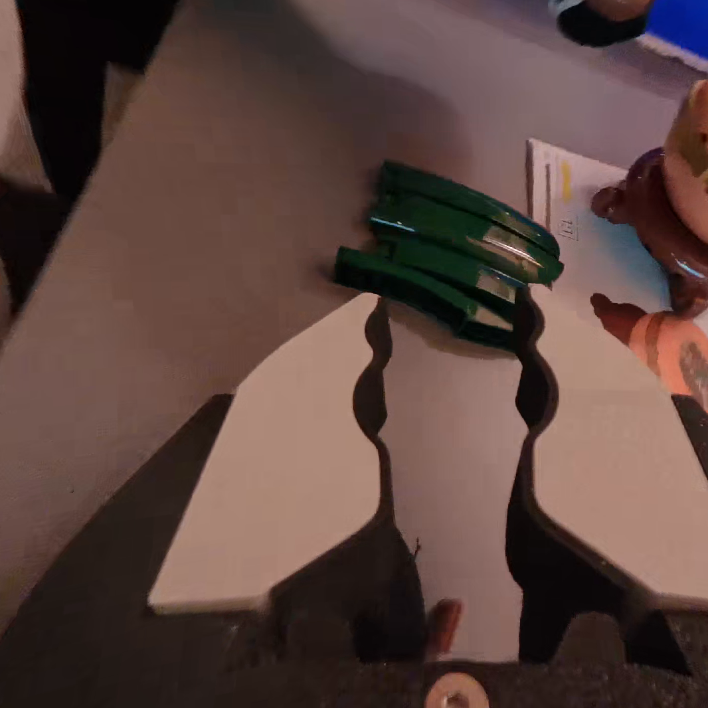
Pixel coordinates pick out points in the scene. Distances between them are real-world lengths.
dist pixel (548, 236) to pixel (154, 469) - 19 centimetres.
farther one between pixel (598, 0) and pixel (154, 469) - Pixel (598, 0).
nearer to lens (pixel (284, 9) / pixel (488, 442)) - Pixel (488, 442).
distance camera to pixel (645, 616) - 6 centimetres.
